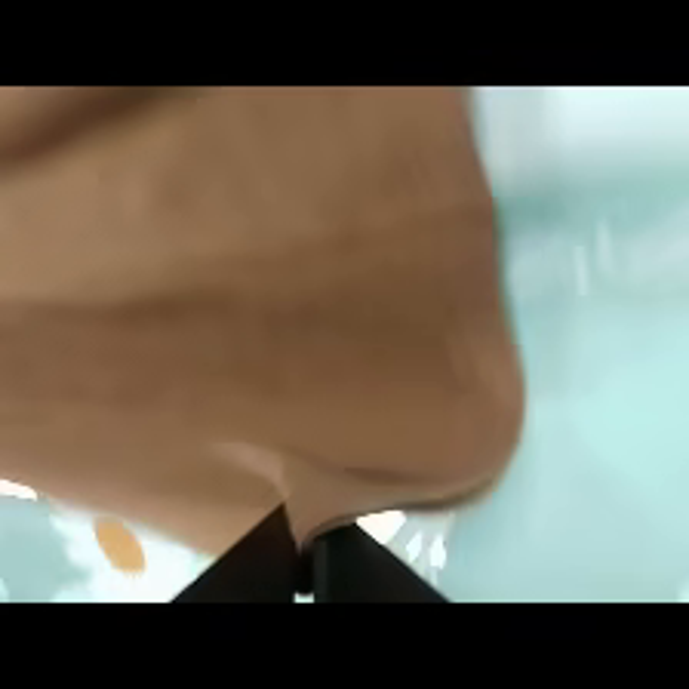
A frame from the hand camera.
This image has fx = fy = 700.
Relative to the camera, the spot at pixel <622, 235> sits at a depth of 7 inches.
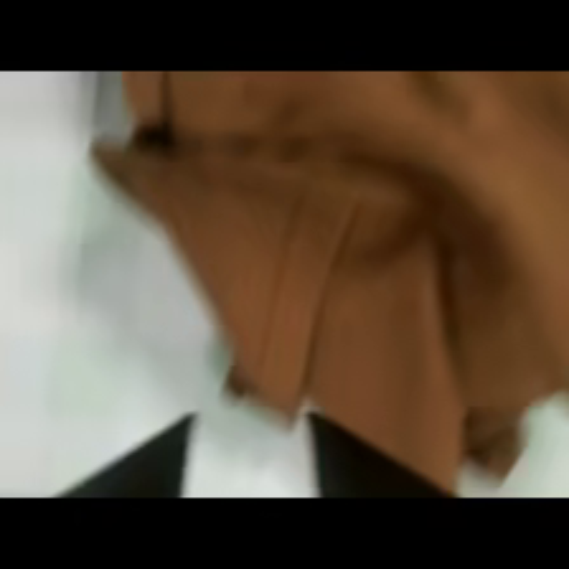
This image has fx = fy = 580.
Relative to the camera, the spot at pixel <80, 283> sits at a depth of 12 inches.
